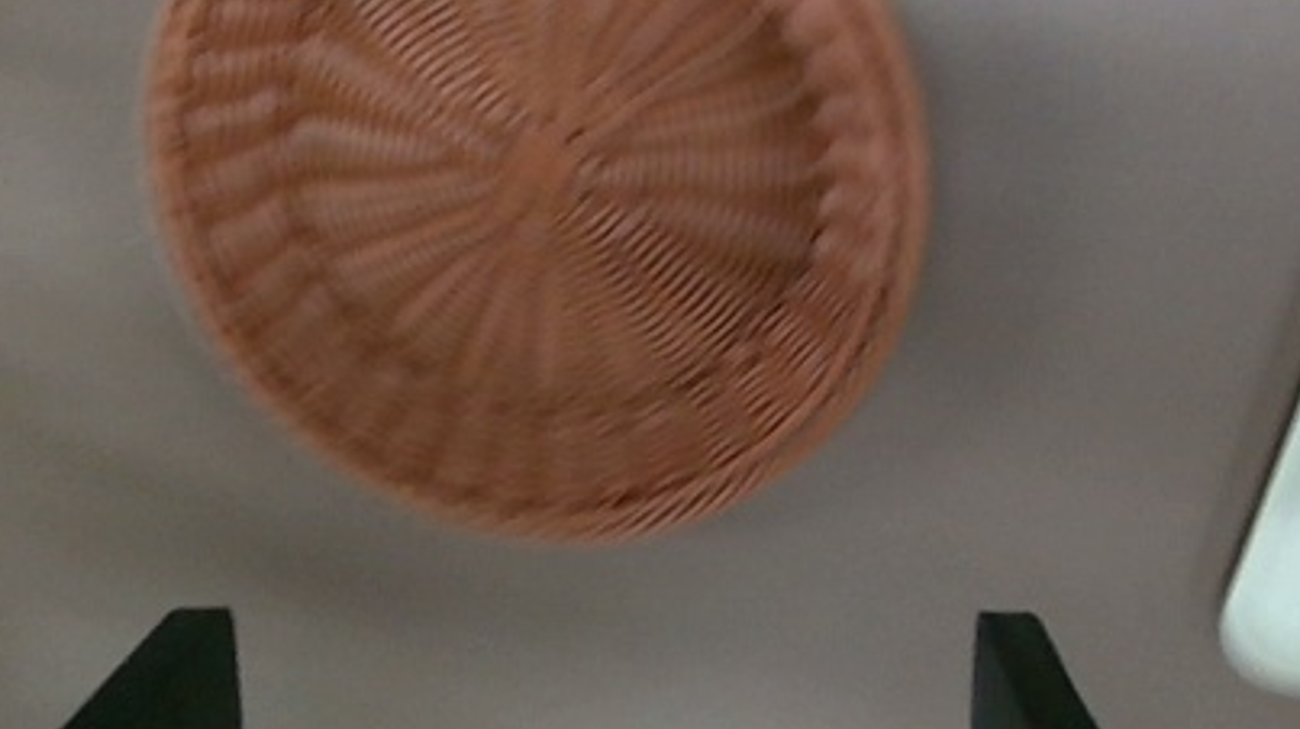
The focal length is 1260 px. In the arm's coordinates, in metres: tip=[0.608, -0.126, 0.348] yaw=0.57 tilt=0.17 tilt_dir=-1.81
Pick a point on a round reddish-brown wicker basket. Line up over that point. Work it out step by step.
Round reddish-brown wicker basket: pixel (540, 162)
Spot straight below the gripper: (775, 125)
Gap right in the picture ≈ -0.095 m
Gap up in the picture ≈ -0.018 m
Picture right, in the arm's axes = (cos(yaw), sin(yaw)) = (cos(0.57), sin(0.57)) = (0.842, 0.540)
Picture up, in the arm's axes = (-sin(yaw), cos(yaw)) = (-0.540, 0.842)
Move = gap right × picture right + gap up × picture up = -0.095 × (0.842, 0.540) + (-0.018) × (-0.540, 0.842) = (-0.070, -0.066) m
New position = tip + move = (0.608, -0.126) + (-0.070, -0.066) = (0.538, -0.192) m
Length of the move = √((-0.070)² + (-0.066)²) = 0.096 m
Already lined up (within 0.02 m)? 0.096 ≥ 0.02, so no
